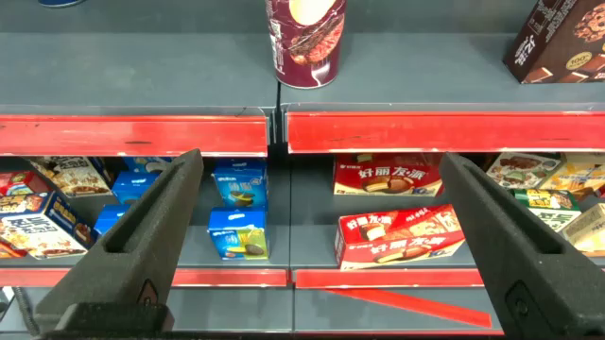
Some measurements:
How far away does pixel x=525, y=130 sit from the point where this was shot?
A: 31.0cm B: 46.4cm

A

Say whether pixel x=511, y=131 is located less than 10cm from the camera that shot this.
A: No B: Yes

A

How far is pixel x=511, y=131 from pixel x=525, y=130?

1.6cm.

